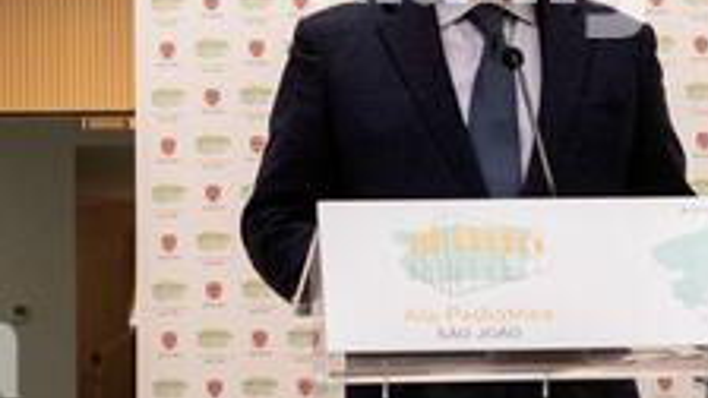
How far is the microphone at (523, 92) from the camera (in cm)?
347.8
